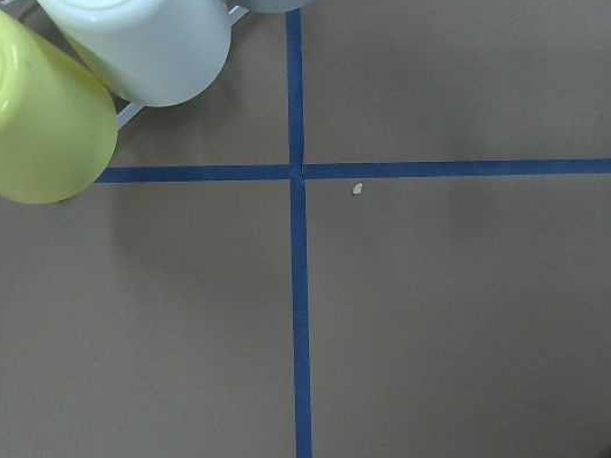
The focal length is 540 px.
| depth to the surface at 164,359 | 13.1 inches |
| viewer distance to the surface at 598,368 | 13.4 inches |
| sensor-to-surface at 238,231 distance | 13.4 inches |
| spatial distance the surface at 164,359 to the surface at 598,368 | 10.8 inches |
